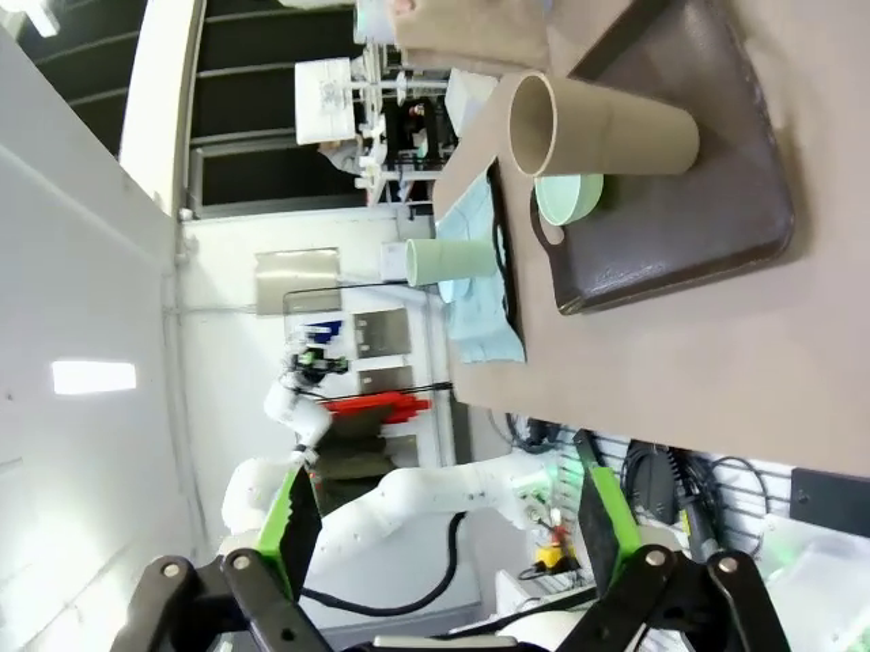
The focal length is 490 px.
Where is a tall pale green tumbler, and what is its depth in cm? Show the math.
Position in the image: (432, 261)
Endpoints: (451, 241), (451, 279)
Span in the image = 279 - 241 = 38 px
Physical span ≈ 6.8 cm
Depth = focal length × physical span / span in the image = 490 × 6.8 / 38 = 87.7 cm
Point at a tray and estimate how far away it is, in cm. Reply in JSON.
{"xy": [659, 234], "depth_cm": 46.0}
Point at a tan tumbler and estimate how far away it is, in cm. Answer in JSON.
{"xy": [568, 128], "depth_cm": 33.0}
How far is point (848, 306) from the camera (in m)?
0.261
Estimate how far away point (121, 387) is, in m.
2.762
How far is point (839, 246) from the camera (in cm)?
26.2
